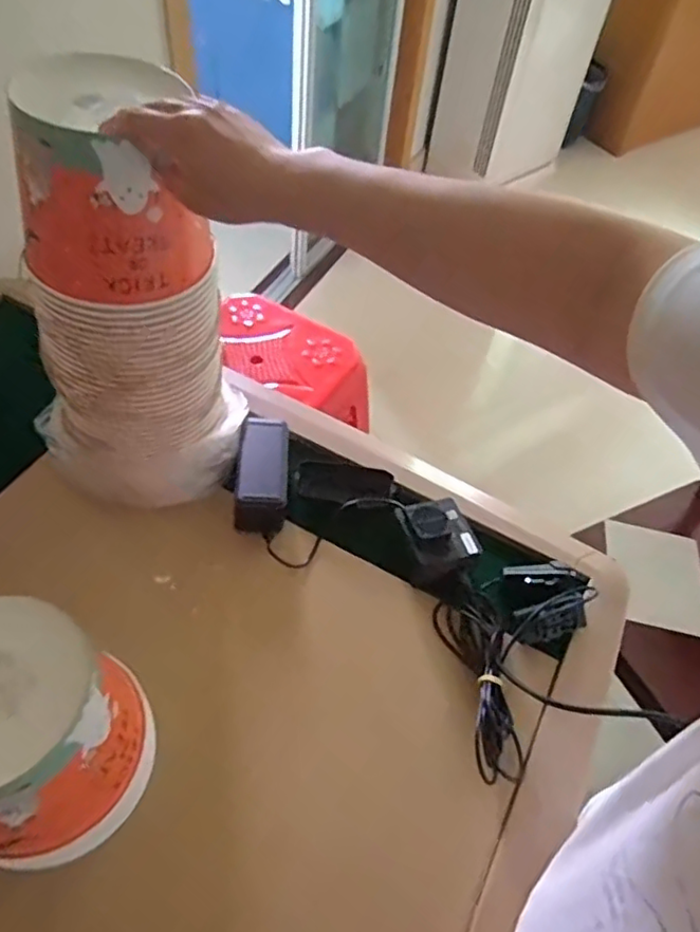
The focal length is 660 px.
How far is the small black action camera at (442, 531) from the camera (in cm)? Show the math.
Edges: (404, 507), (480, 555)
Physical size: about 9.4 cm
Size in the image = sqrt((480 - 404)^2 + (555 - 507)^2) = 90 px
Distance = focal length * physical size / size in the image = 660 * 9.4 / 90 = 68.9 cm
